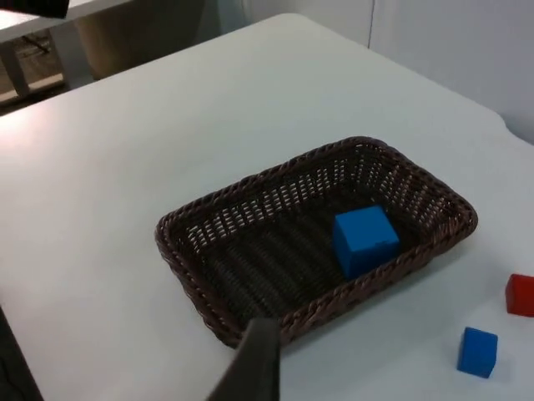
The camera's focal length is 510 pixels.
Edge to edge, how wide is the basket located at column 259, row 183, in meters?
0.178 m
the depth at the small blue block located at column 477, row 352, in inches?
17.8 in
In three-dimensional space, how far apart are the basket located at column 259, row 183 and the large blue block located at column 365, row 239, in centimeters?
13.7 cm
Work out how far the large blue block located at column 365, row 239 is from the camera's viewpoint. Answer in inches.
19.6 in
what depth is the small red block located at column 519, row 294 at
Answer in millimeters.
496 mm
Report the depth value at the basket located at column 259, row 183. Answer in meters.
0.565 m
